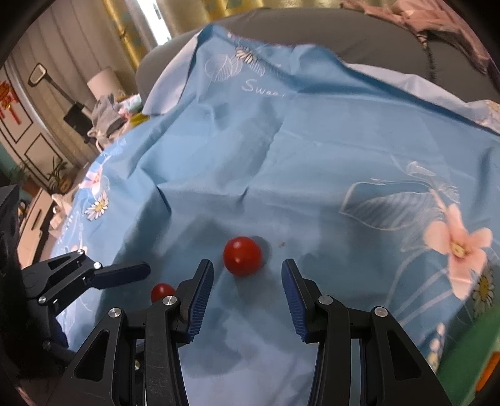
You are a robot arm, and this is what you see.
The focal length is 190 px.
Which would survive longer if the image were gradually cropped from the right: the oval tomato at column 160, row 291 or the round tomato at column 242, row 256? the oval tomato
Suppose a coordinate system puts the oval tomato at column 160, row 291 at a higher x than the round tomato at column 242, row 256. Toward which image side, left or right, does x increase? left
